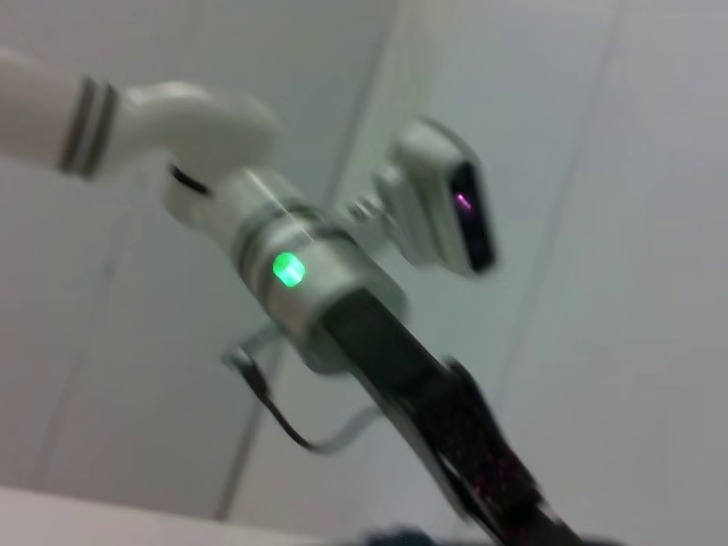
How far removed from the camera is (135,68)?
123.9cm

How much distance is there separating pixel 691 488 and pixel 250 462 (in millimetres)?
853

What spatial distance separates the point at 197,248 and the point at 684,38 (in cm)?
93.1

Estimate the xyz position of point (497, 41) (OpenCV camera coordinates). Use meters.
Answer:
(0.146, -0.272, 0.806)

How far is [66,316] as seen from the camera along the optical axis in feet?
3.964

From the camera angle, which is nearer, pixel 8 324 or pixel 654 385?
pixel 654 385

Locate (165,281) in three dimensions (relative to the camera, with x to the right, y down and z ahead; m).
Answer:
(-0.374, 0.012, 1.252)

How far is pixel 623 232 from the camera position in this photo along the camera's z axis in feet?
1.746

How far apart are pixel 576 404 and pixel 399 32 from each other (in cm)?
77.9

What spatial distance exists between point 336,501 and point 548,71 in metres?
0.549

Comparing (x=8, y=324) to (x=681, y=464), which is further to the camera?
(x=8, y=324)

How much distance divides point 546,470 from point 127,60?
1048 millimetres

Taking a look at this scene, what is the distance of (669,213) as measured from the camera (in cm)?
49.7

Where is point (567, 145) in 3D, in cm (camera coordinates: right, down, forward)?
(17.7, -11.8, 62.8)

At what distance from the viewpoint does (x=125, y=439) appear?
1252 millimetres

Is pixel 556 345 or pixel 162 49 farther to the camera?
pixel 162 49

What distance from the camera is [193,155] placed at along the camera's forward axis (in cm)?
38.5

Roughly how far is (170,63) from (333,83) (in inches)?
11.95

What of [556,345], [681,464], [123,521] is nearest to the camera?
[681,464]

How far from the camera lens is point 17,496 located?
0.671 meters

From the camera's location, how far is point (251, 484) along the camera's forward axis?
112.1 centimetres

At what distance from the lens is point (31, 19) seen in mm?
1189

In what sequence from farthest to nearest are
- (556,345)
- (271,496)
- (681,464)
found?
1. (271,496)
2. (556,345)
3. (681,464)
